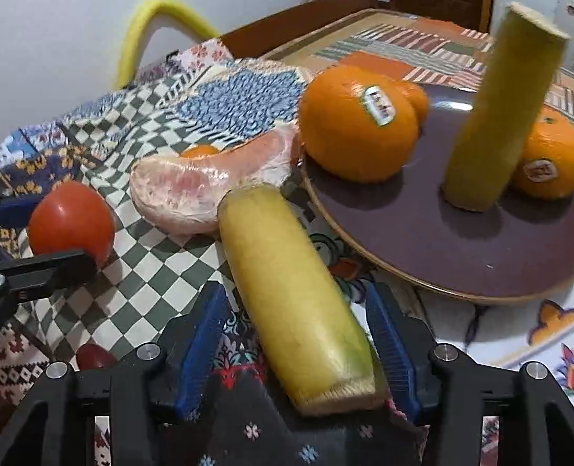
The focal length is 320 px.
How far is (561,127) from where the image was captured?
127mm

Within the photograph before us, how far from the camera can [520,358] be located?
114 millimetres

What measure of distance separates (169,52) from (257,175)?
131.0cm

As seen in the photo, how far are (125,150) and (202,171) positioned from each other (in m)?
0.120

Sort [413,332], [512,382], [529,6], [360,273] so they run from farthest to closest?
1. [529,6]
2. [360,273]
3. [413,332]
4. [512,382]

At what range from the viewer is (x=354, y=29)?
900 millimetres

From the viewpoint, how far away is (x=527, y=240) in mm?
140

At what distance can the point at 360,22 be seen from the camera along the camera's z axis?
0.948 m

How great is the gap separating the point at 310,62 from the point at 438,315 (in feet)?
2.544

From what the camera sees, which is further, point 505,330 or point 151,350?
point 505,330

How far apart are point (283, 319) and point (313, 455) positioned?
0.188 feet

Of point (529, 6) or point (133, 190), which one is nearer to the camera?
point (133, 190)

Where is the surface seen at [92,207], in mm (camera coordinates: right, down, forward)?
(-93, -11, 134)

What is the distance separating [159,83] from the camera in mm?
338

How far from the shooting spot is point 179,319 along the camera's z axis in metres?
0.094

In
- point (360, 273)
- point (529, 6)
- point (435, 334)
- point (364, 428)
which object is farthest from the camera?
point (529, 6)

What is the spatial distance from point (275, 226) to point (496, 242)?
0.114 m

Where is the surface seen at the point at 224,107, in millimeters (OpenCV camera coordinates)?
(-58, -115, 280)

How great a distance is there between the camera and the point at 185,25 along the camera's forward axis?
1130 millimetres

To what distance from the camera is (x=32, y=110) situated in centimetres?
81.9

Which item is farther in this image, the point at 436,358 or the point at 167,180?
the point at 167,180

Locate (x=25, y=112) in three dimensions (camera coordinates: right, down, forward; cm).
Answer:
(-92.2, -40.3, 79.8)

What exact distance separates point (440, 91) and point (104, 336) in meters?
0.287
